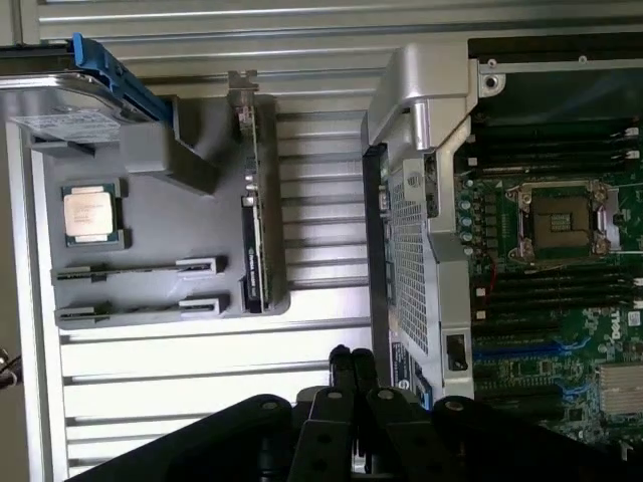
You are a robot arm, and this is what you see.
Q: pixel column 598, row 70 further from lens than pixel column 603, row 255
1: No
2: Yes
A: 1
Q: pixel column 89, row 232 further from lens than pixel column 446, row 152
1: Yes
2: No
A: 1
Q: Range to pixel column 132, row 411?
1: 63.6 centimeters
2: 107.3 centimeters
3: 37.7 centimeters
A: 3
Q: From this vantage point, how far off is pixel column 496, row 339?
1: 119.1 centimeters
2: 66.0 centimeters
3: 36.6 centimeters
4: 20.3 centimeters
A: 3
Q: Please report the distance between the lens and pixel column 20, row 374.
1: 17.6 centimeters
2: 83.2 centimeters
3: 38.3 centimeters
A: 3
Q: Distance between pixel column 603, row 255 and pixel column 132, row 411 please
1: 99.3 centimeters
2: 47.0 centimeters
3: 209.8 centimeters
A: 2
